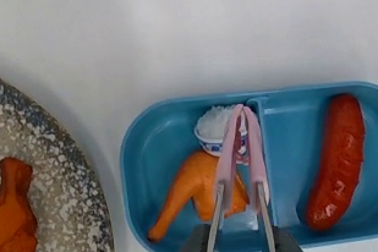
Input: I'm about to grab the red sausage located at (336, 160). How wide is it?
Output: ~2.9 cm.
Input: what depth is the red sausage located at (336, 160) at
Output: ~32.0 cm.
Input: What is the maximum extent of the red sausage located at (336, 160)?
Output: ~9.5 cm.
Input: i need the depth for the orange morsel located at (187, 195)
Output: ~30.9 cm.
